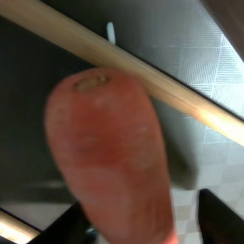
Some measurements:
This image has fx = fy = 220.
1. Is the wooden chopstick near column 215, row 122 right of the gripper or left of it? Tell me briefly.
The answer is right.
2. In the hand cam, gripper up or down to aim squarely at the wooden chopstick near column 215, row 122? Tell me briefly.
Up.
